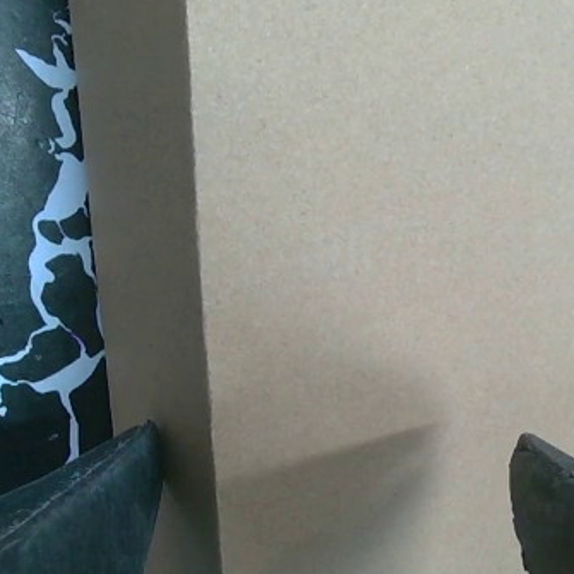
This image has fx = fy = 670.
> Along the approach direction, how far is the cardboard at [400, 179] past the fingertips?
3.7 cm
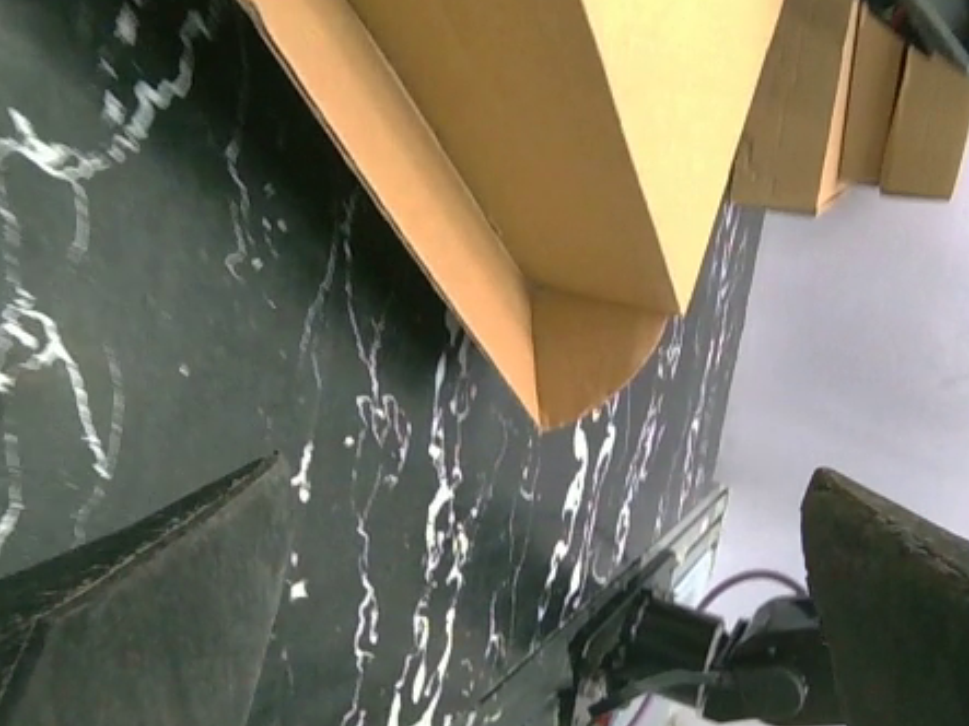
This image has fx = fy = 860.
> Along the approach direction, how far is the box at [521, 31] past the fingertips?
9.4 cm
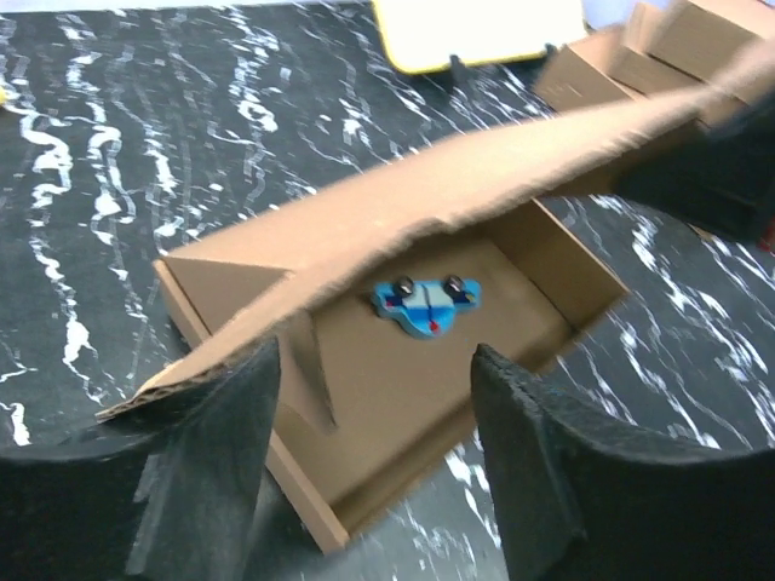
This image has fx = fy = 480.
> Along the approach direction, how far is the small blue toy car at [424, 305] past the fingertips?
13.3 cm
